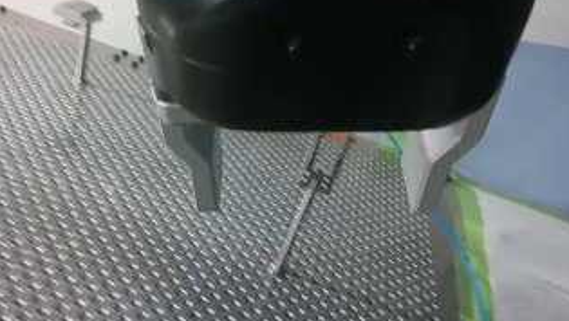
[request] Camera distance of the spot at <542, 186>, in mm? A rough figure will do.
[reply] 1023
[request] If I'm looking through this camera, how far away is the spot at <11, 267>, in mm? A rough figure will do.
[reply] 451
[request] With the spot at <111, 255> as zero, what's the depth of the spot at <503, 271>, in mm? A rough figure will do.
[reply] 193
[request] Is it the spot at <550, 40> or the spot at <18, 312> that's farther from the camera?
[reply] spot at <550, 40>
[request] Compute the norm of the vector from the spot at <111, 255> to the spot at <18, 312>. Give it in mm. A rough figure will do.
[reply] 100
